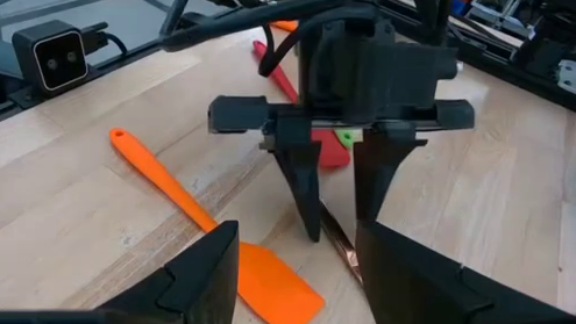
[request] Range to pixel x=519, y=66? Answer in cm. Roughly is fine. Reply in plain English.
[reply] The distance from the camera to pixel x=519, y=66 is 53 cm.
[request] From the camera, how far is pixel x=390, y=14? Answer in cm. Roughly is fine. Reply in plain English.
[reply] The z-distance from the camera to pixel x=390, y=14 is 58 cm.
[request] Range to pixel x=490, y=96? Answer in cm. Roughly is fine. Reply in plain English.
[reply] From the lens, pixel x=490, y=96 is about 50 cm away.
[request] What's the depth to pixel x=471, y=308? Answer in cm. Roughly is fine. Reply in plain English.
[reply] Seen from the camera, pixel x=471, y=308 lies at a depth of 6 cm.
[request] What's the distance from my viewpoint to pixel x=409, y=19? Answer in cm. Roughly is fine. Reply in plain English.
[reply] The distance from the camera to pixel x=409, y=19 is 57 cm.
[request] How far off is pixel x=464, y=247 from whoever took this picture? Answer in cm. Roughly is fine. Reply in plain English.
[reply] In this image, the depth of pixel x=464, y=247 is roughly 30 cm.
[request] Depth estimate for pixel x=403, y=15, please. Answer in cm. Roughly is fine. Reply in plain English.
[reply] Relative to the camera, pixel x=403, y=15 sits at a depth of 58 cm.
